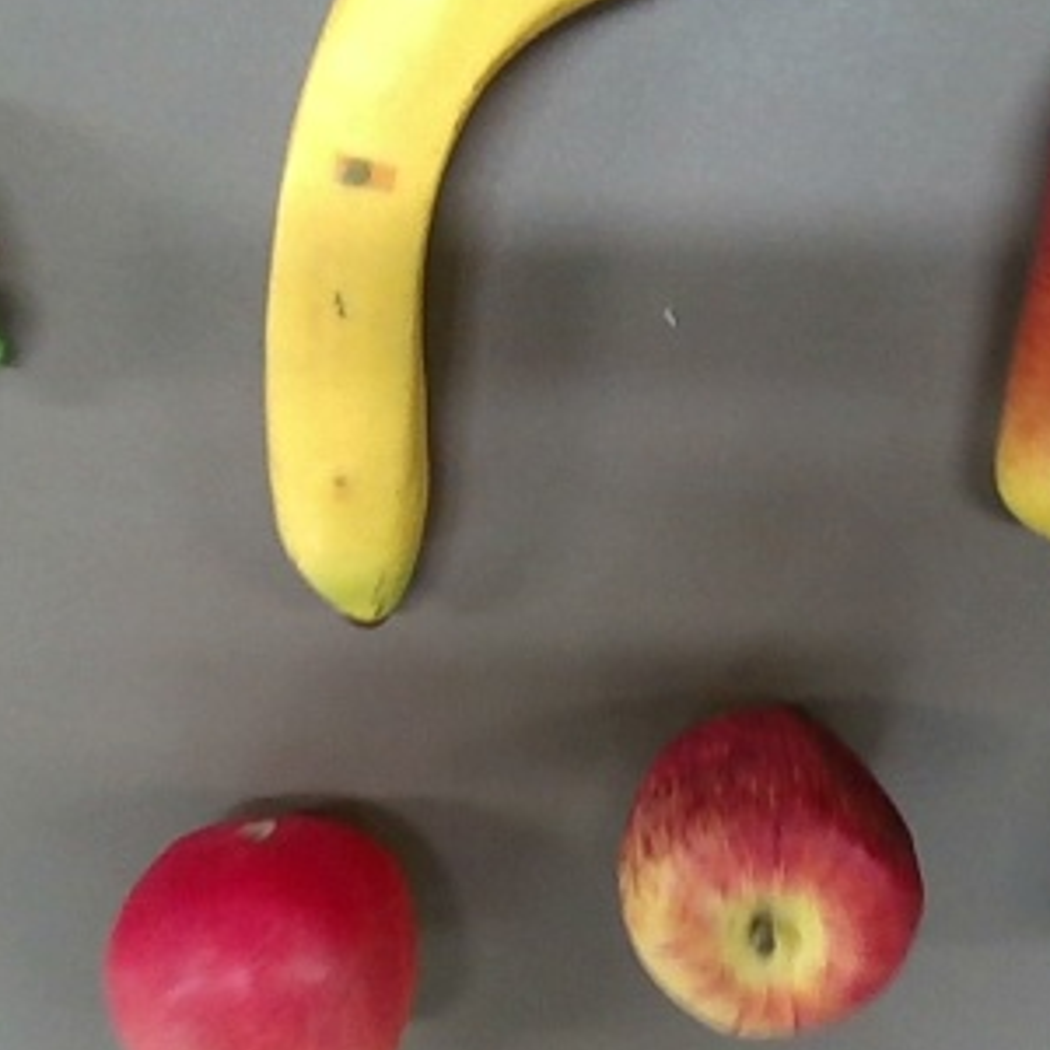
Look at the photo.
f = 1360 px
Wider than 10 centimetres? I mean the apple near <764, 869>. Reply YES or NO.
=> NO
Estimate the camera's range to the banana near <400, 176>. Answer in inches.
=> 10.2 inches
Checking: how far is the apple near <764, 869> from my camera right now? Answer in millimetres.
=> 296 millimetres
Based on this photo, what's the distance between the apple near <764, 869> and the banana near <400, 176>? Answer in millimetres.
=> 162 millimetres
